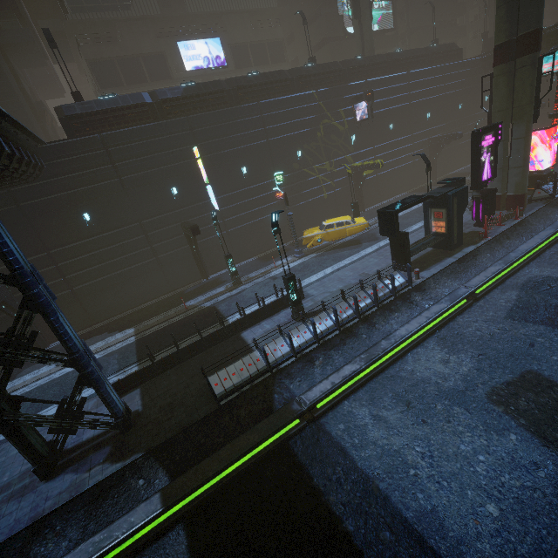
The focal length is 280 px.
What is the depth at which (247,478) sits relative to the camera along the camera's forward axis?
887 centimetres

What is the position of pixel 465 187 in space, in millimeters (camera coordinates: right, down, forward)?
(10550, -5213, 15812)

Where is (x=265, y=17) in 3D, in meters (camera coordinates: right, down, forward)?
(-1.77, -34.16, 36.50)

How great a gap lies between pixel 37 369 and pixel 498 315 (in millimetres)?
25029

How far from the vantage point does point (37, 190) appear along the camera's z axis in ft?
57.3

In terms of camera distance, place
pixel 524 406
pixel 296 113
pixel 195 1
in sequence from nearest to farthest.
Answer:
pixel 524 406 < pixel 296 113 < pixel 195 1

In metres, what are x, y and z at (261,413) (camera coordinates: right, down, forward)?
(-0.68, 5.12, 10.60)

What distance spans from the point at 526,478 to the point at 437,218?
527 inches

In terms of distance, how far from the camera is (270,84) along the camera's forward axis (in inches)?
921

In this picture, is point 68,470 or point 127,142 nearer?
point 68,470

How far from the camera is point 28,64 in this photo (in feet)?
105

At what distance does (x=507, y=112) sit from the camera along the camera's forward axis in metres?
17.9

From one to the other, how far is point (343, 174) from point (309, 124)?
19.3ft

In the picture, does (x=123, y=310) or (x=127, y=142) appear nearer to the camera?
(x=127, y=142)

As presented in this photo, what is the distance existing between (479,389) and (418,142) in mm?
31311

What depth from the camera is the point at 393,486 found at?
25.1 feet

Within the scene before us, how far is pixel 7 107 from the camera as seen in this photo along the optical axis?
2633 cm

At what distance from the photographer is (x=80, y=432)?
11102 millimetres

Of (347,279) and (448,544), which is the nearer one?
(448,544)

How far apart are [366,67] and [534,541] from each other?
1336 inches

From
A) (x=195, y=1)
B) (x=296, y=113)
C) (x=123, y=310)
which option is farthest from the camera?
(x=195, y=1)

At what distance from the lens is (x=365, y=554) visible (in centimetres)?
657

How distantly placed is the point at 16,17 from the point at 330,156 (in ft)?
112
